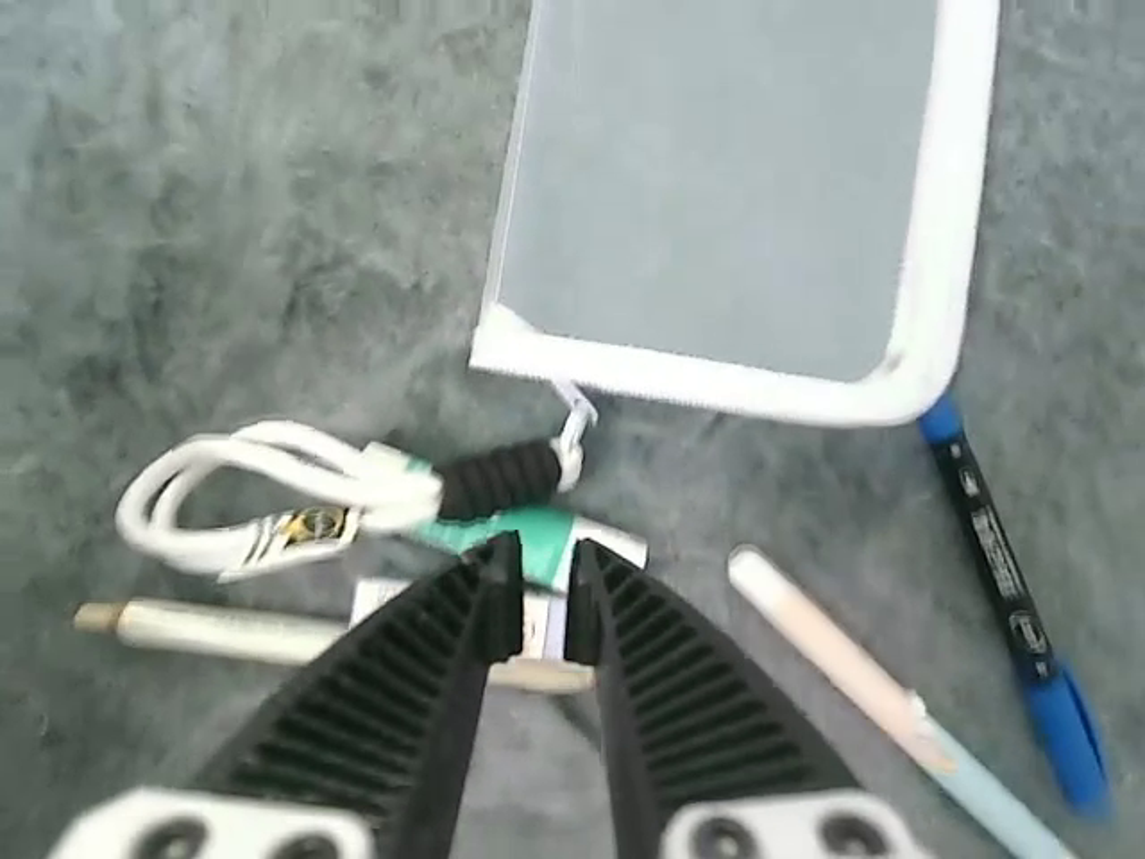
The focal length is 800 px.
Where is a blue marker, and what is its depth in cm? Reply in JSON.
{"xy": [1011, 611], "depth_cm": 22.8}
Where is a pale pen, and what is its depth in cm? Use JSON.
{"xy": [859, 689], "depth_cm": 22.6}
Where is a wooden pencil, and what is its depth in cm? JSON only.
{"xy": [199, 625], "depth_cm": 22.0}
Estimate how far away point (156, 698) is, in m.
0.23
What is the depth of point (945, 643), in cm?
23.5
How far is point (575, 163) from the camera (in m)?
0.23
